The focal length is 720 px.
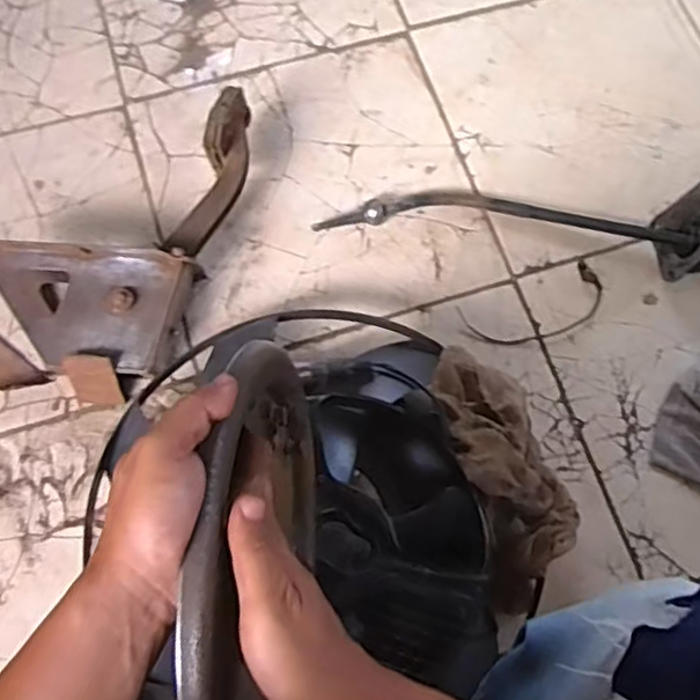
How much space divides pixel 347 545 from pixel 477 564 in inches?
4.75

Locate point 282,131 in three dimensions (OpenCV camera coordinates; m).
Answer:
(-0.086, -0.285, 0.949)

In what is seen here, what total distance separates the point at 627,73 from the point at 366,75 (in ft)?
1.174

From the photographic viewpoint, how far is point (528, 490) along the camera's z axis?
720 millimetres

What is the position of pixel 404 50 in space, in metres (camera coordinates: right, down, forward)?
(0.076, -0.411, 0.995)

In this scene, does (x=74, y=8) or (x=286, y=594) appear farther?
(x=74, y=8)

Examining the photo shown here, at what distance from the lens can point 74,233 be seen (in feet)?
2.958

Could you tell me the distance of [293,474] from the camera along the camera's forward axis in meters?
0.589

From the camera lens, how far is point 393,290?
87.7cm

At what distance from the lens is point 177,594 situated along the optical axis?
0.341 metres

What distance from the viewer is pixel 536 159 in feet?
3.086

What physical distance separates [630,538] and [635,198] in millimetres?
434

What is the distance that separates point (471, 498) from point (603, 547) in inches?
7.61

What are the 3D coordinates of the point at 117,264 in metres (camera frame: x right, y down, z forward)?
(-0.255, -0.093, 0.803)

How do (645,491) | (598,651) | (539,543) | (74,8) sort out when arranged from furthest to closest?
(74,8), (645,491), (539,543), (598,651)

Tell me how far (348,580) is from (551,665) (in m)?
0.247

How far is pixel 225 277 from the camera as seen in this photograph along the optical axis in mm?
881

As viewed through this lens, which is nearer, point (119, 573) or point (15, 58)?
point (119, 573)

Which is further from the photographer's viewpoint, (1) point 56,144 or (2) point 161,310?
(1) point 56,144

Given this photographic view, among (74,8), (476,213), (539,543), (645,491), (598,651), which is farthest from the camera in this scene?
(74,8)

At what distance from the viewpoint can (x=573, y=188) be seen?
36.52 inches

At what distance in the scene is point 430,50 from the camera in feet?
3.254

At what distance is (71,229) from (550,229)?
599 mm
